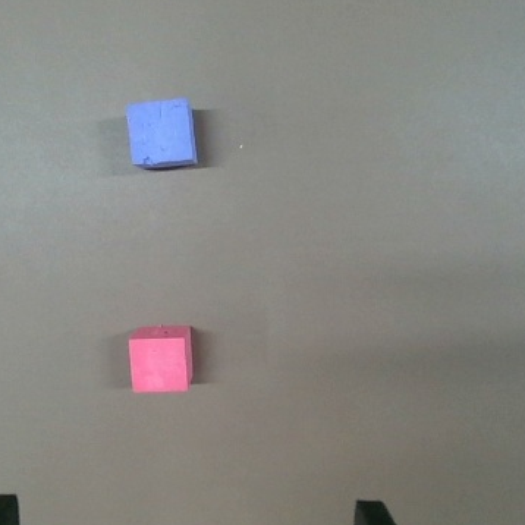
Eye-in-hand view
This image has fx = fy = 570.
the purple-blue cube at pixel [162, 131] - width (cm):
6.3
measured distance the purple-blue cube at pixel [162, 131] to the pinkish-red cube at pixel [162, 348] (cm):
22.1
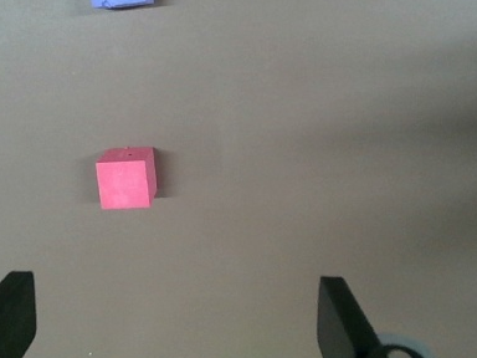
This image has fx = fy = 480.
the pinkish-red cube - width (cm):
6.9
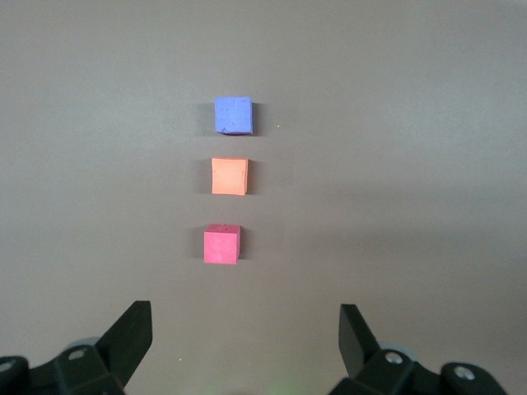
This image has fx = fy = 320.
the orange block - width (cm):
6.1
